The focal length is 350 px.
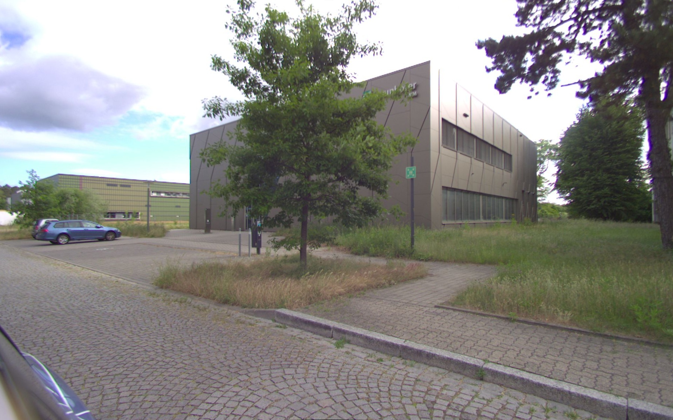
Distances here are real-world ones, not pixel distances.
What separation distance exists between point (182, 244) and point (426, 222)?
14.1 m

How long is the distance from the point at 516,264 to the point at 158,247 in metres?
17.0

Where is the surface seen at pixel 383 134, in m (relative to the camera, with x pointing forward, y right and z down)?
(8.58, 1.29, -1.77)

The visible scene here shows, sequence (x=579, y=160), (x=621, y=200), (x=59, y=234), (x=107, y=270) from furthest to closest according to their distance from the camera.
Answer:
(x=579, y=160), (x=621, y=200), (x=59, y=234), (x=107, y=270)

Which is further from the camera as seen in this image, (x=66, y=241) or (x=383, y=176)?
(x=66, y=241)

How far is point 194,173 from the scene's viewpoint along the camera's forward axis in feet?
121

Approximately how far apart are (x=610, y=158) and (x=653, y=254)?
124ft

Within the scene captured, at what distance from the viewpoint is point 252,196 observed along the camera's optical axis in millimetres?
7400

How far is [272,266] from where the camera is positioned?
1047 cm

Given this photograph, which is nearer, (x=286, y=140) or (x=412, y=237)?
(x=286, y=140)

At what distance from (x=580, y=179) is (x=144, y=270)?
165 ft

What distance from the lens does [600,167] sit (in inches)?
1610

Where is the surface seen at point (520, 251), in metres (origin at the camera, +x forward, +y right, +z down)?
(12.01, 6.50, 1.42)

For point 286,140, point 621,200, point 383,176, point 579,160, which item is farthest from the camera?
point 579,160

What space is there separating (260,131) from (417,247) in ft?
24.2

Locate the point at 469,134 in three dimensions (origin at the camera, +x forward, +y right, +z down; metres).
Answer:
(25.10, 9.92, -5.18)

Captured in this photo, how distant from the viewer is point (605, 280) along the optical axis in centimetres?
567

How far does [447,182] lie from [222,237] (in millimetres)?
16006

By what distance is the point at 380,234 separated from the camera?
1634cm

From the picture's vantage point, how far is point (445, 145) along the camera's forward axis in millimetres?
21462

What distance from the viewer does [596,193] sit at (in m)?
39.4

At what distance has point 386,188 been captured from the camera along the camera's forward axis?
7.95m

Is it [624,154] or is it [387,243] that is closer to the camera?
[387,243]
